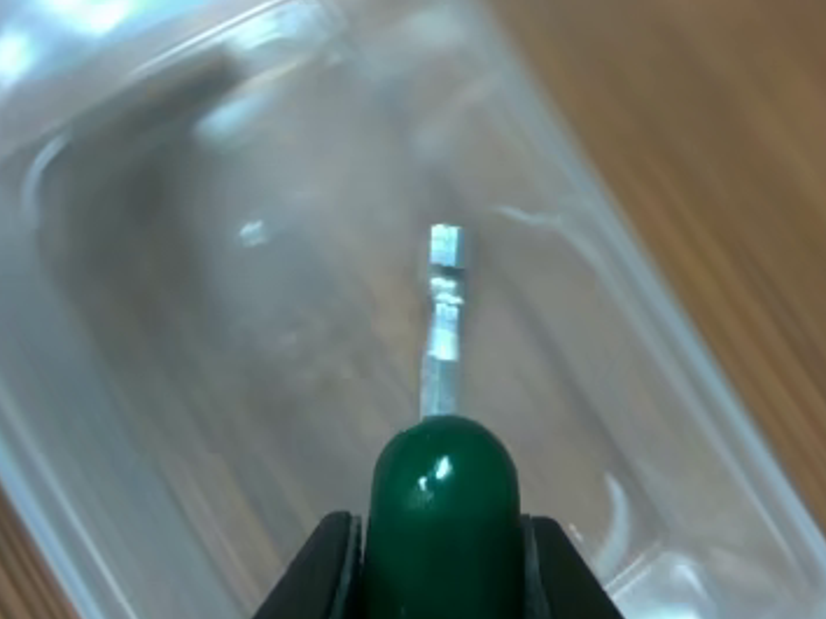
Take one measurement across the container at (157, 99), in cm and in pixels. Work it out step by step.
Real size ≈ 27.3 cm
Edges: (23, 517), (590, 173)
Size in pixels = √((590 - 23)² + (517 - 173)²) = 663 px
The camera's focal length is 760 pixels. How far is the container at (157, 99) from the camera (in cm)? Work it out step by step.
Distance from the camera = focal length · real size / size in pixels = 760 · 27.3 / 663 = 31.3 cm
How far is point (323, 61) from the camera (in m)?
0.336
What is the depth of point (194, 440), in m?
0.301
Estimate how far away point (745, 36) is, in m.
0.369
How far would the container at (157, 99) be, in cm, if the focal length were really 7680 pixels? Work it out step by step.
Distance from the camera = focal length · real size / size in pixels = 7680 · 27.3 / 663 = 316.2 cm
